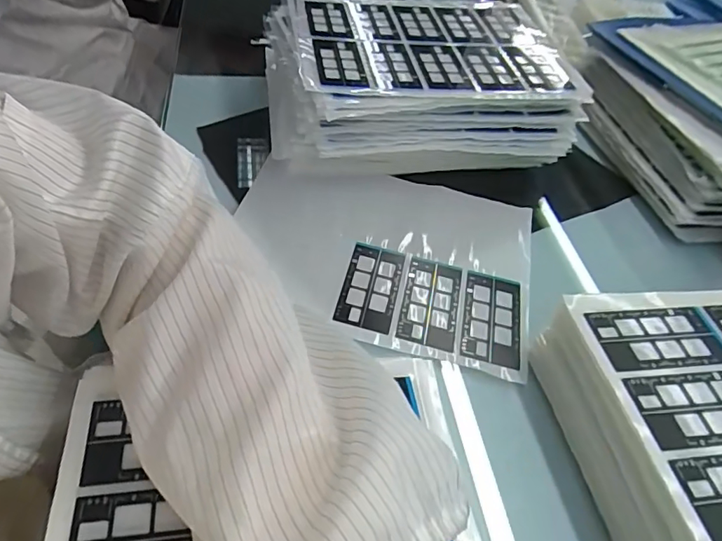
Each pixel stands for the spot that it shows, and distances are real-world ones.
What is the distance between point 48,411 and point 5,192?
0.504 feet

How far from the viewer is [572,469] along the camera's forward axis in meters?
0.371

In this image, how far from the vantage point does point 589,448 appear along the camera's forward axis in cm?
35.4

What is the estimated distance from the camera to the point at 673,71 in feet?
1.820

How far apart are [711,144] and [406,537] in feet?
1.534

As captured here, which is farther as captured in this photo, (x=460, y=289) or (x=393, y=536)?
(x=460, y=289)

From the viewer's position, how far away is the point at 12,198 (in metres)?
0.215

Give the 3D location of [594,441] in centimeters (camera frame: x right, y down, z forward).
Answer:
(14.9, 10.9, 35.1)

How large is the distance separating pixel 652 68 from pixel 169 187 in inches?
20.90

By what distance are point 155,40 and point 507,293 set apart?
1.023 metres

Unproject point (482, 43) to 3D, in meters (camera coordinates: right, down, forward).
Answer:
(0.127, -0.239, 0.544)

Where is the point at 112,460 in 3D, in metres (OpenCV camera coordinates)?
(-0.132, 0.100, 0.272)

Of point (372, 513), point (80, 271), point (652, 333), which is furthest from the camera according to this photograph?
point (652, 333)

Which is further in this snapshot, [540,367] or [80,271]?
[540,367]

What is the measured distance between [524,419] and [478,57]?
35.2 centimetres

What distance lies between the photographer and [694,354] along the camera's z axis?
367 mm

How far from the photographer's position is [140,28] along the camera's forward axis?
1.096m

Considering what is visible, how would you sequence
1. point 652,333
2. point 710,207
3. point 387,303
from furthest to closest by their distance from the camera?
point 710,207
point 387,303
point 652,333

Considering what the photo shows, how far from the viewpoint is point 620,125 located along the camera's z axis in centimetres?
60.1

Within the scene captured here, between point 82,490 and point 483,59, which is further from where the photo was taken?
point 483,59

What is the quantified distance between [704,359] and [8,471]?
0.428 m

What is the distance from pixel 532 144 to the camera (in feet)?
1.717

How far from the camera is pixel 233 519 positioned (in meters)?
0.204
